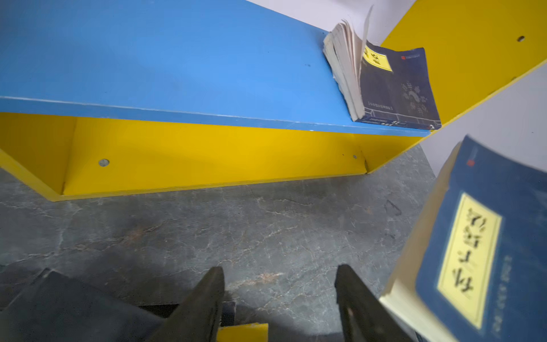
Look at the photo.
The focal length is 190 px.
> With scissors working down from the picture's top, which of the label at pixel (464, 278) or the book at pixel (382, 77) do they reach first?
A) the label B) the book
B)
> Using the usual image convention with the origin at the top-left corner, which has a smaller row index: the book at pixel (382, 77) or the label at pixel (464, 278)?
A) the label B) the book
B)
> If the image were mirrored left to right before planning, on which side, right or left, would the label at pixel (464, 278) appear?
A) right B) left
B)
